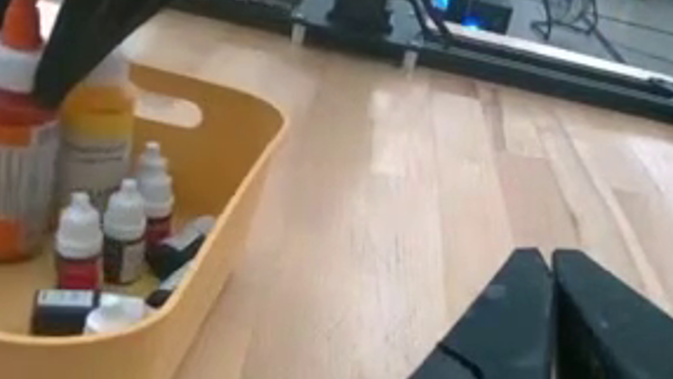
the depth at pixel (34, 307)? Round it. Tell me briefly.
In this image, the depth of pixel (34, 307) is roughly 0.32 m.
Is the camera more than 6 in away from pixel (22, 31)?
yes
